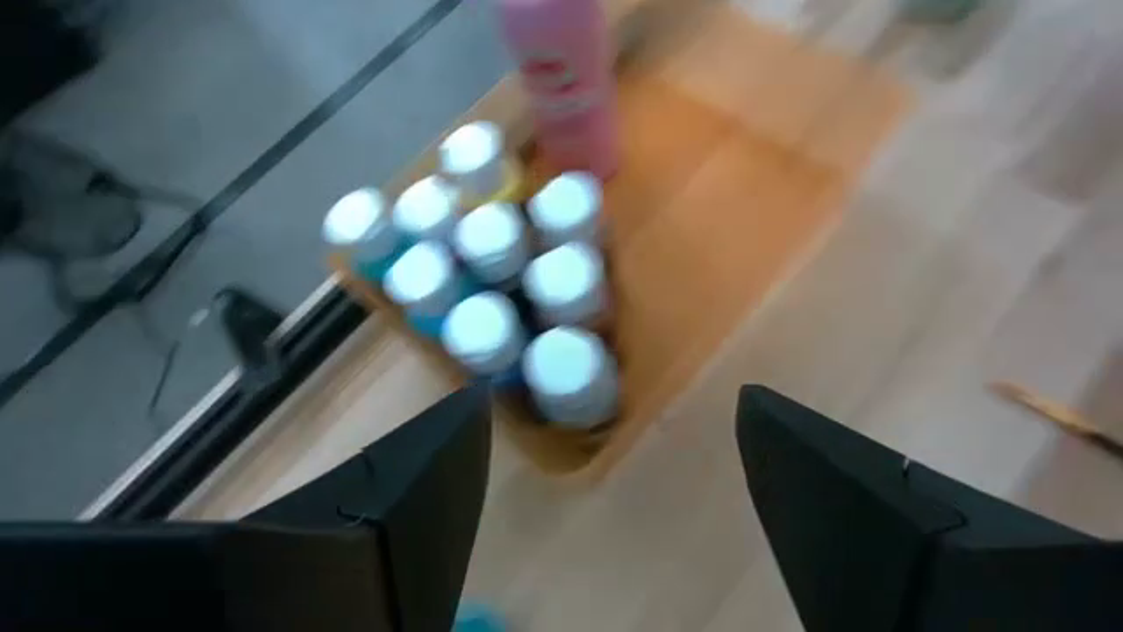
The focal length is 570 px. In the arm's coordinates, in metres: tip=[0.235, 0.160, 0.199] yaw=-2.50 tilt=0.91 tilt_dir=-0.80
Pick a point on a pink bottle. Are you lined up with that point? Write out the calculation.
Pink bottle: pixel (555, 28)
Spot straight below the gripper: (651, 566)
Offset right in the image ≈ -0.023 m
Offset up in the image ≈ 0.202 m
Image right, in the arm's axes = (cos(yaw), sin(yaw)) = (cos(-2.50), sin(-2.50)) = (-0.801, -0.598)
Image up, in the arm's axes = (-sin(yaw), cos(yaw)) = (0.598, -0.801)
Move = offset right × image right + offset up × image up = -0.023 × (-0.801, -0.598) + 0.202 × (0.598, -0.801) = (0.139, -0.148) m
New position = tip + move = (0.235, 0.160) + (0.139, -0.148) = (0.374, 0.012) m
Length of the move = √(0.139² + (-0.148)²) = 0.203 m
Lined up (within 0.02 m)? 0.203 ≥ 0.02, so no
